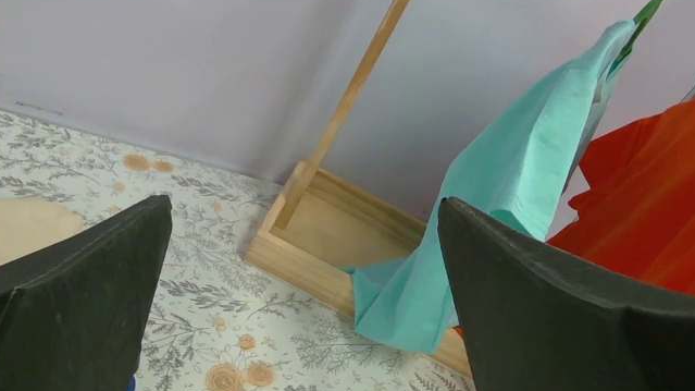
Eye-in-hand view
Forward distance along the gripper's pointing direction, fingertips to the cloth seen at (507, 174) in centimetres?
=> 13.0 cm
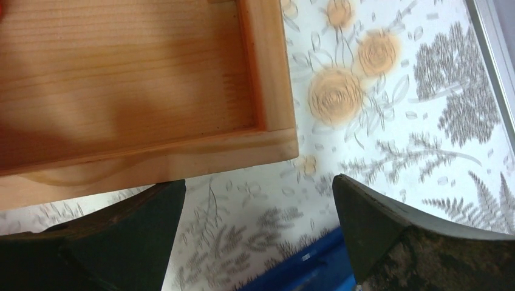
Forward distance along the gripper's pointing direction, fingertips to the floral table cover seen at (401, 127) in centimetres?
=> 5.2 cm
